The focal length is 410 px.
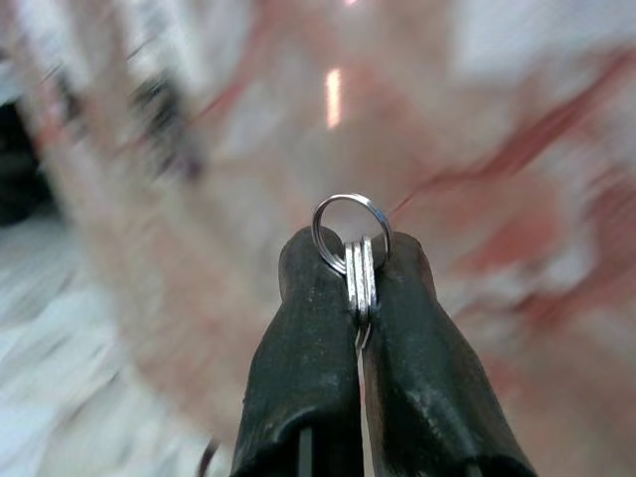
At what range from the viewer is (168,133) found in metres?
0.357

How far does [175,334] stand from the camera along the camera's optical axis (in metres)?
0.581

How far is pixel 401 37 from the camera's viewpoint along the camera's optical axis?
8.14 inches

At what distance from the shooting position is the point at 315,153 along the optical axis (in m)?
0.276

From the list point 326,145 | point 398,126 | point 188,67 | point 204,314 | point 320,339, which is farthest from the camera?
point 204,314

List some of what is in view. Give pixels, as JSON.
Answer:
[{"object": "silver key ring", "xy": [353, 224]}]

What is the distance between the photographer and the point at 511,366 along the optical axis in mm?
245

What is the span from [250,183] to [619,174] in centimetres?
24.6

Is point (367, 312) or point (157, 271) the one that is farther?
point (157, 271)

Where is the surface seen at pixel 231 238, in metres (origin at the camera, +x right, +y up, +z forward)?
(-0.085, -0.003, 0.383)

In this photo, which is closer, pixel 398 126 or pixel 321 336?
pixel 321 336

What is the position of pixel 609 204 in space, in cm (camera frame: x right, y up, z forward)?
(12.9, 1.4, 17.8)

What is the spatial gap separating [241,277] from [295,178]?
145 millimetres

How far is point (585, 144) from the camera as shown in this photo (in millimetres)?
174

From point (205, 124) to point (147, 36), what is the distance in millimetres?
91

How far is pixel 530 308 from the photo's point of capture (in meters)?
0.223

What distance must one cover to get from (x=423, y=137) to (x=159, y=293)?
17.92 inches

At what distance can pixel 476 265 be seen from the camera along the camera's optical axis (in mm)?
232
